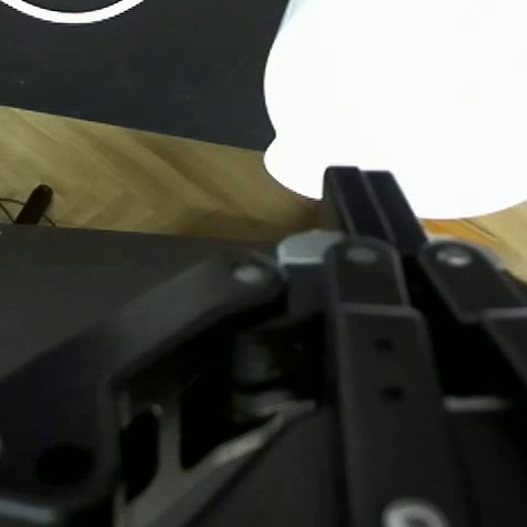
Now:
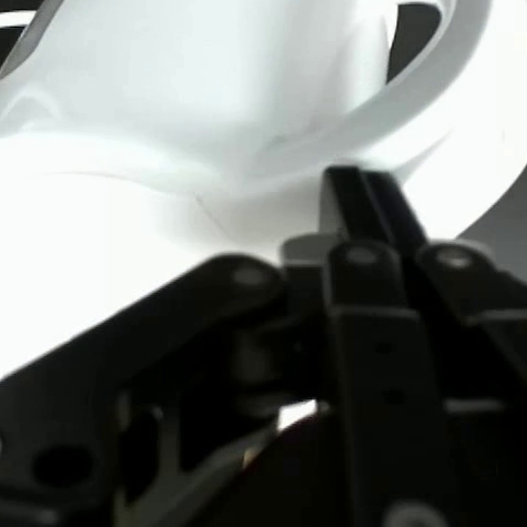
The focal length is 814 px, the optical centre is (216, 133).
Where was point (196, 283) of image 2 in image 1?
on the gripper
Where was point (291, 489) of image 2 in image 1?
on the gripper
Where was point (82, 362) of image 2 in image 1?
on the gripper
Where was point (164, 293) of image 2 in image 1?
on the gripper
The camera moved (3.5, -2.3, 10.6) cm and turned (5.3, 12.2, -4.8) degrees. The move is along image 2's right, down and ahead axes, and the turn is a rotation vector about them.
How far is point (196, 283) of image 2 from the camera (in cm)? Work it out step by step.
Same point in image 1: it moves with the camera, so can't triangulate
Depth by eye ≈ 11.9 cm
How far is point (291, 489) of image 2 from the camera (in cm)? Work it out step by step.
Same point in image 1: it moves with the camera, so can't triangulate
Depth by eye ≈ 8.4 cm
